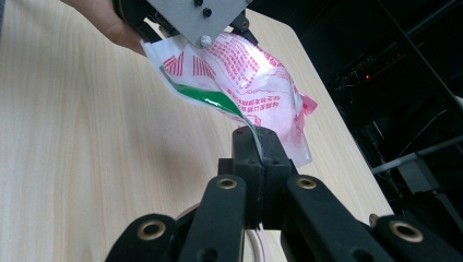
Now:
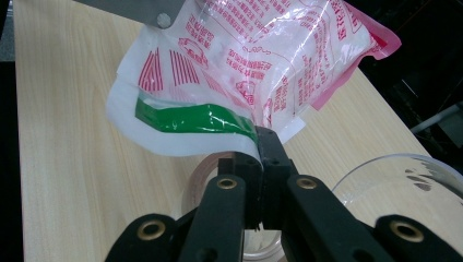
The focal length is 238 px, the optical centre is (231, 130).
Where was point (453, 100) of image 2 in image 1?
[413, 149]
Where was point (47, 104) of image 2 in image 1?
[26, 113]
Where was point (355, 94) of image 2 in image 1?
[332, 138]
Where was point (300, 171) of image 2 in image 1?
hidden
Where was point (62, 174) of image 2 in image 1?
[30, 194]
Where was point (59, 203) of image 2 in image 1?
[20, 228]
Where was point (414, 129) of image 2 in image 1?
[377, 169]
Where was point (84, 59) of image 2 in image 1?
[75, 68]
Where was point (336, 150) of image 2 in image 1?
hidden
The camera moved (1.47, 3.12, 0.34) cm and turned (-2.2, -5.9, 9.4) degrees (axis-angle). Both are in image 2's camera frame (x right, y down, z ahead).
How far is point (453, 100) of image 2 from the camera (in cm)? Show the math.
Match in image 1: (413, 149)
Lens distortion: small
Corrected for the turn = (413, 149) rotated by (2.2, 5.9, -9.4) degrees = (455, 106)
Disparity in y = 106 − 100 = 6 px, too small to triangulate
Depth ≈ 143.1 cm
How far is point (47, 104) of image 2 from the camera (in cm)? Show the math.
Match in image 1: (26, 113)
Lens distortion: small
Corrected for the turn = (26, 113) rotated by (2.2, 5.9, -9.4) degrees = (64, 135)
Disparity in y = 135 − 104 = 31 px
Pixels from centre = 135 − 130 = 5 px
Depth = (focal length × move down − pixels from centre × move ahead) / disparity = (238 × 3.12 − 5 × 0.34) / 31 = (742.56 − 1.7) / 31 = 740.86 / 31 = 23.9 cm
